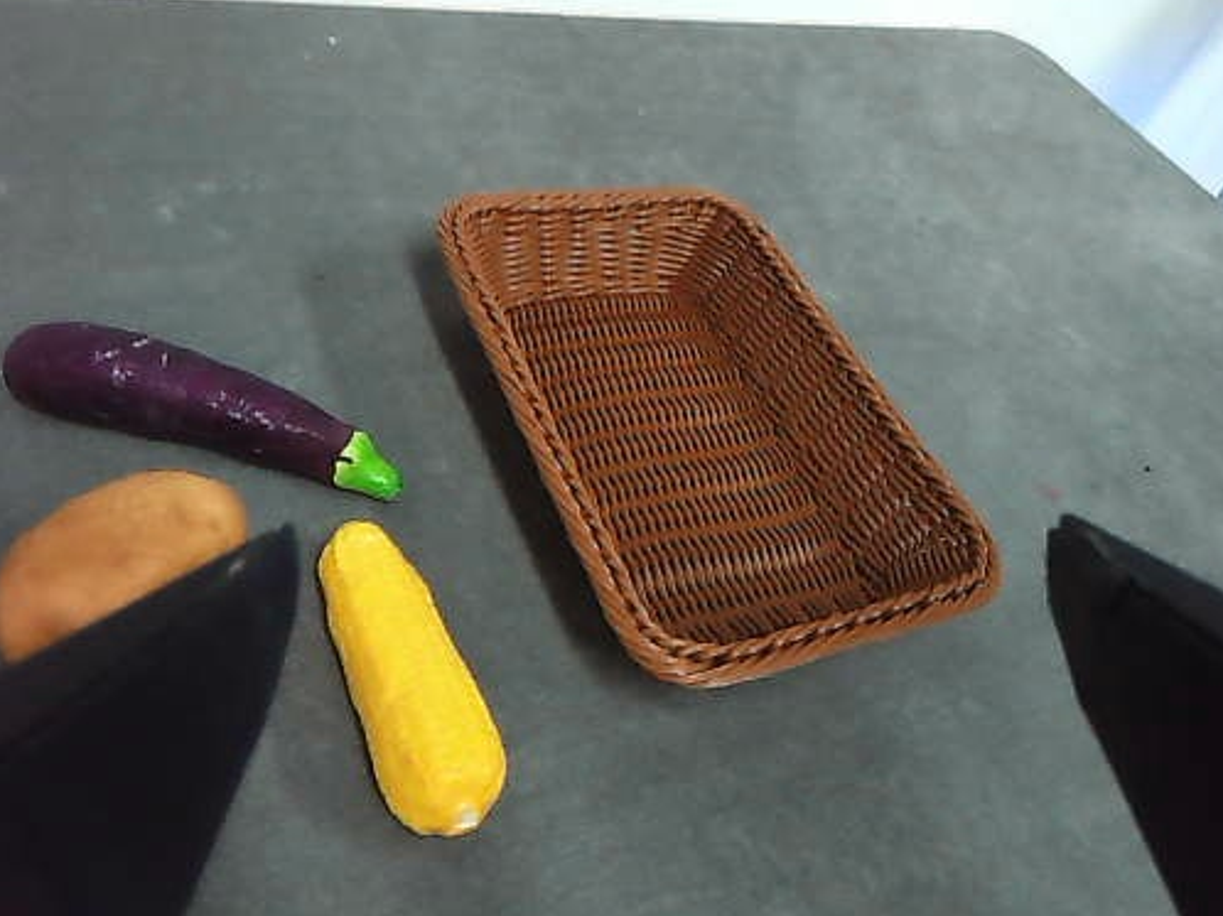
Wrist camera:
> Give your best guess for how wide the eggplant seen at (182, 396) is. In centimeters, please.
3.9 cm or so.
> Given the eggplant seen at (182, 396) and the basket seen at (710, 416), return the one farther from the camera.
The basket is further.
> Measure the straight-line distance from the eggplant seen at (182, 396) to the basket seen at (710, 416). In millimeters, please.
Approximately 263 mm.
